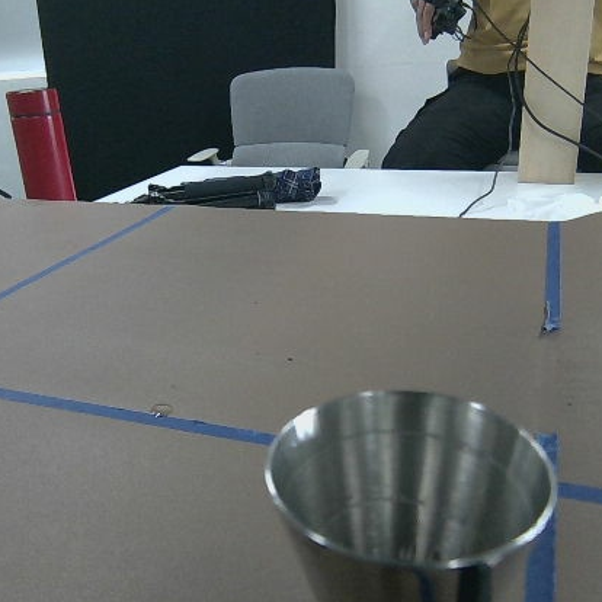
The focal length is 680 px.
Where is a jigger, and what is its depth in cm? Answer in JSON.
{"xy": [410, 495], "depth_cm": 13.9}
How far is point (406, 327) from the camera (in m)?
0.44
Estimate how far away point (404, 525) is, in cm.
14.0
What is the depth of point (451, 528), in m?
0.14
